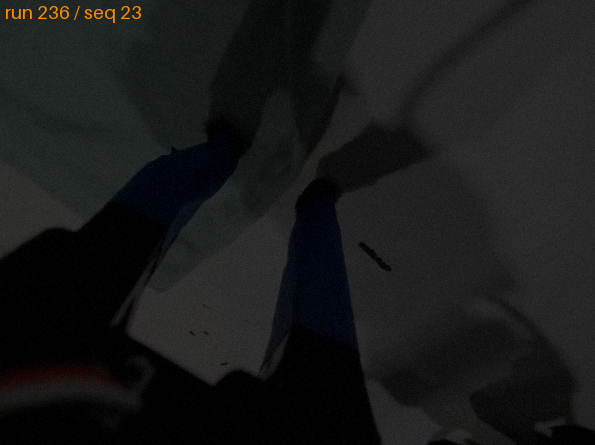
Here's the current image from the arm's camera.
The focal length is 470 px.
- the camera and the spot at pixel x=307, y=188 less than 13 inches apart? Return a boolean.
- true
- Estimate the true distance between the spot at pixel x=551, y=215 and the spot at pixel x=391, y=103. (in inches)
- 2.1 inches
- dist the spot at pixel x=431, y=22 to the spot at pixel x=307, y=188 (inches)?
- 2.3 inches
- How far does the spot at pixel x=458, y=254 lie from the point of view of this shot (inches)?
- 5.8 inches
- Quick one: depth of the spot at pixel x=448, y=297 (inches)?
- 6.4 inches
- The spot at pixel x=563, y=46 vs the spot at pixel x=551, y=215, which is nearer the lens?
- the spot at pixel x=563, y=46
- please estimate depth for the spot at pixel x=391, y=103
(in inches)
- 4.8 inches
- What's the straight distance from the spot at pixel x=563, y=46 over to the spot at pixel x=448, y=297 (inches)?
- 3.5 inches
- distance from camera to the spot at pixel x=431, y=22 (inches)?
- 4.2 inches
